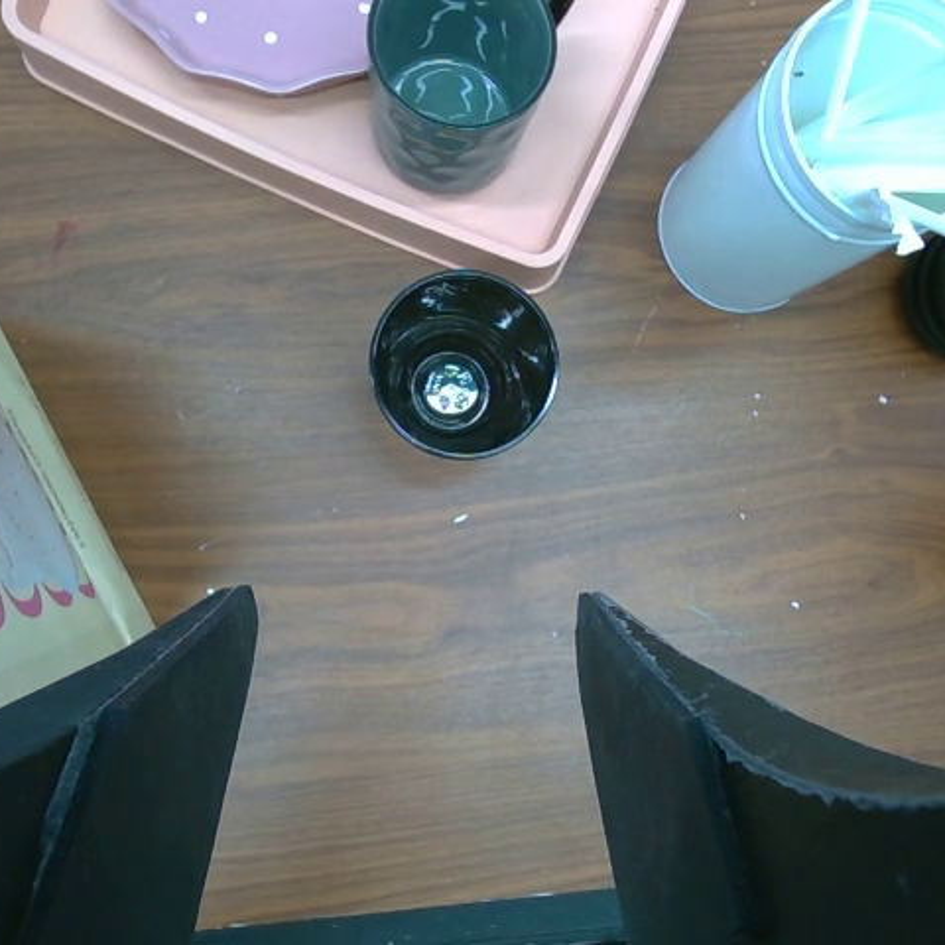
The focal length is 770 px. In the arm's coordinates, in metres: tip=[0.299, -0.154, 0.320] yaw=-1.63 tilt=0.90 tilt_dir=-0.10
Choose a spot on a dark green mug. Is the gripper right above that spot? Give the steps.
Dark green mug: pixel (459, 89)
Spot straight below the gripper: (402, 548)
Error right in the image ≈ 0.029 m
Error up in the image ≈ 0.259 m
Image right, in the arm's axes = (cos(yaw), sin(yaw)) = (cos(-1.63), sin(-1.63)) = (-0.059, -0.998)
Image up, in the arm's axes = (-sin(yaw), cos(yaw)) = (0.998, -0.059)
Move = error right * image right + error up * image up = 0.029 * (-0.059, -0.998) + 0.259 * (0.998, -0.059) = (0.257, -0.044) m
New position = tip + move = (0.299, -0.154) + (0.257, -0.044) = (0.556, -0.198) m
Length of the move = sqrt(0.257^2 + (-0.044)^2) = 0.261 m
Lined up (within 0.02 m)? 0.261 >= 0.02, so no
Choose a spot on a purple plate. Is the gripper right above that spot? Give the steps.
Purple plate: pixel (237, 36)
Spot straight below the gripper: (402, 548)
Error right in the image ≈ -0.096 m
Error up in the image ≈ 0.286 m
Image right, in the arm's axes = (cos(yaw), sin(yaw)) = (cos(-1.63), sin(-1.63)) = (-0.059, -0.998)
Image up, in the arm's axes = (-sin(yaw), cos(yaw)) = (0.998, -0.059)
Move = error right * image right + error up * image up = -0.096 * (-0.059, -0.998) + 0.286 * (0.998, -0.059) = (0.291, 0.079) m
New position = tip + move = (0.299, -0.154) + (0.291, 0.079) = (0.590, -0.075) m
Length of the move = sqrt(0.291^2 + 0.079^2) = 0.302 m
Lined up (within 0.02 m)? 0.302 >= 0.02, so no
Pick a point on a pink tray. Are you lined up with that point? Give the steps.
Pink tray: pixel (611, 140)
Spot straight below the gripper: (402, 548)
Error right in the image ≈ 0.115 m
Error up in the image ≈ 0.232 m
Image right, in the arm's axes = (cos(yaw), sin(yaw)) = (cos(-1.63), sin(-1.63)) = (-0.059, -0.998)
Image up, in the arm's axes = (-sin(yaw), cos(yaw)) = (0.998, -0.059)
Move = error right * image right + error up * image up = 0.115 * (-0.059, -0.998) + 0.232 * (0.998, -0.059) = (0.225, -0.128) m
New position = tip + move = (0.299, -0.154) + (0.225, -0.128) = (0.524, -0.282) m
Length of the move = sqrt(0.225^2 + (-0.128)^2) = 0.259 m
Lined up (within 0.02 m)? 0.259 >= 0.02, so no
